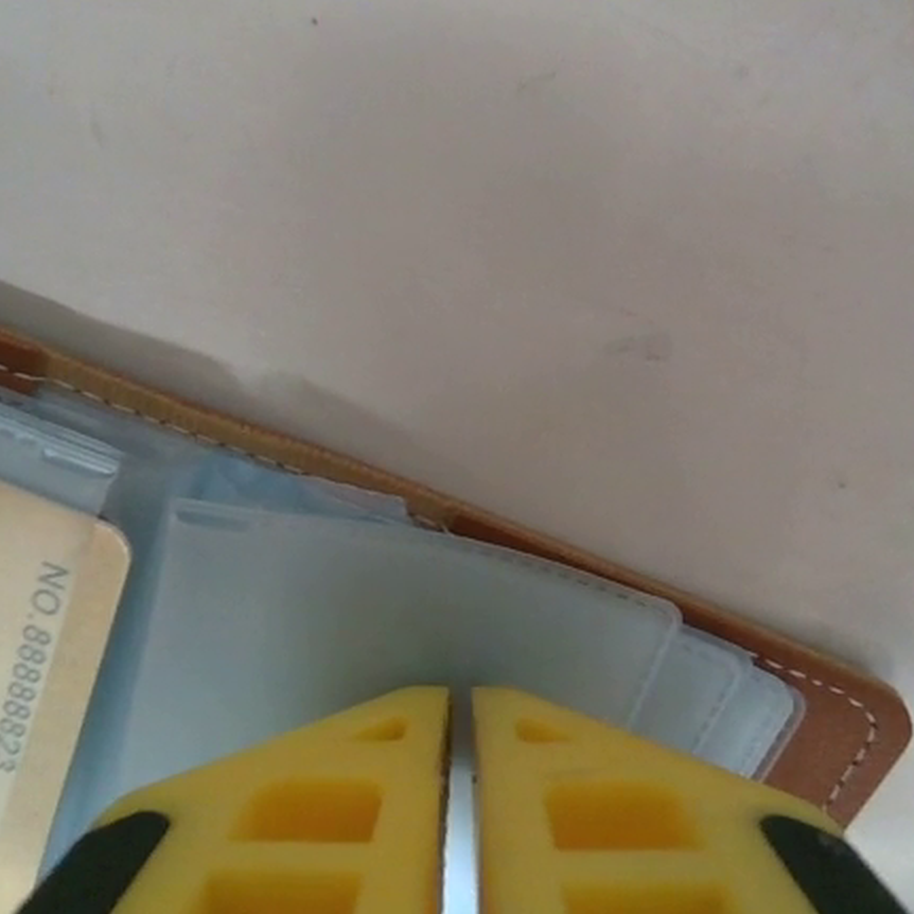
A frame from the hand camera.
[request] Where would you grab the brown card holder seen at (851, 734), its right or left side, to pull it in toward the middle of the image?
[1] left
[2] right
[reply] 1
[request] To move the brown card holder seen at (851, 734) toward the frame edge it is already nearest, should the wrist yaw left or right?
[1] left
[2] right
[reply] 1
